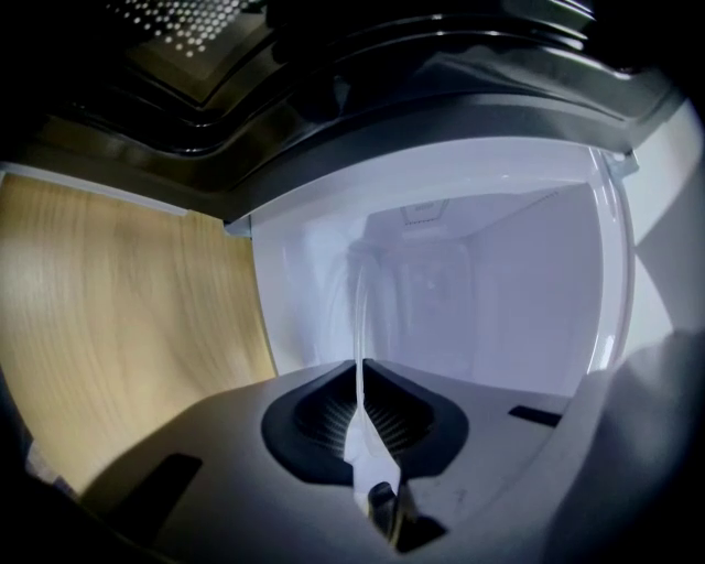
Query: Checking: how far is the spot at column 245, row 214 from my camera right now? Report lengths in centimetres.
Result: 8.4 cm
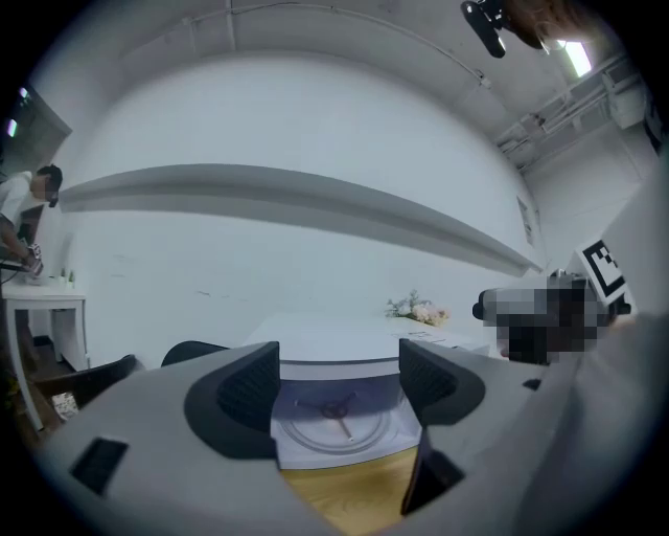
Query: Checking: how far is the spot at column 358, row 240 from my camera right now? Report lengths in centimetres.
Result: 71.5 cm
